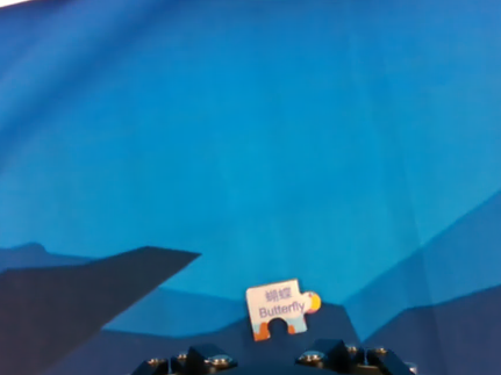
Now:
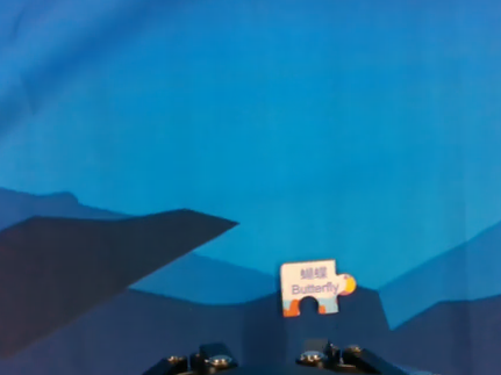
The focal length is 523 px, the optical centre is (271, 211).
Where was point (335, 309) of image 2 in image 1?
[304, 328]
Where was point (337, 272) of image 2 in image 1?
[301, 291]
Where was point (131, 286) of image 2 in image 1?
[105, 326]
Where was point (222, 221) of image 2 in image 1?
[184, 253]
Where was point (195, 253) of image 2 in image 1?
[163, 288]
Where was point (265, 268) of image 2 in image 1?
[231, 295]
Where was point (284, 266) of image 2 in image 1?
[249, 291]
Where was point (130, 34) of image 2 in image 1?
[79, 89]
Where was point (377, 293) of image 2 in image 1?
[343, 307]
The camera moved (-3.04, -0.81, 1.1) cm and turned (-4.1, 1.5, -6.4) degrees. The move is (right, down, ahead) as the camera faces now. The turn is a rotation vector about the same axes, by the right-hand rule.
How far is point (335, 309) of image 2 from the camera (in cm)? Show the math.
Match in image 1: (304, 328)
Lens distortion: small
Corrected for the turn = (304, 328) rotated by (4.1, -1.5, 6.4) degrees = (279, 291)
Shift in x = 279 - 335 = -56 px
Pixels from centre = 279 - 271 = 8 px
Depth = (focal length · move right - pixels from centre · move ahead) / shift = (523 · (-3.04) - 8 · 1.1) / (-56) = (-1589.92 - 8.8) / (-56) = -1598.72 / (-56) = 28.5 cm
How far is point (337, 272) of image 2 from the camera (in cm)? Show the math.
Match in image 1: (301, 291)
Lens distortion: small
Corrected for the turn = (301, 291) rotated by (4.1, -1.5, 6.4) degrees = (280, 255)
Shift in x = 280 - 337 = -57 px
Pixels from centre = 280 - 271 = 9 px
Depth = (focal length · move right - pixels from centre · move ahead) / shift = (523 · (-3.04) - 9 · 1.1) / (-57) = (-1589.92 - 9.9) / (-57) = -1599.82 / (-57) = 28.1 cm
